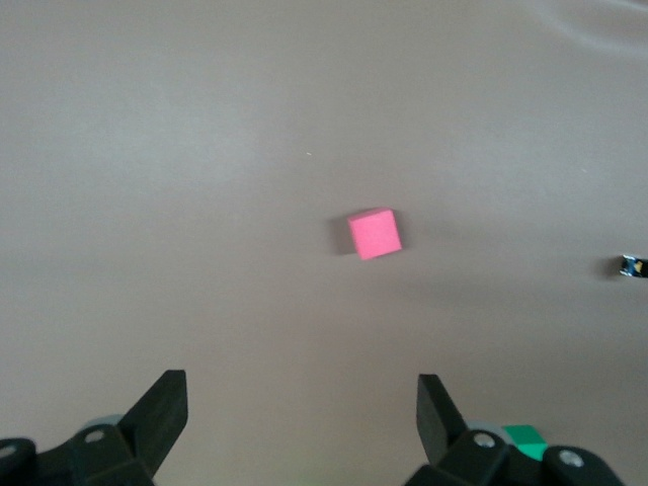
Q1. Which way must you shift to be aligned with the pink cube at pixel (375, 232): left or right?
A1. right

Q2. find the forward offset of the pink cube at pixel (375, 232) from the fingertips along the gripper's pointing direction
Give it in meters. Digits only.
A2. 0.404

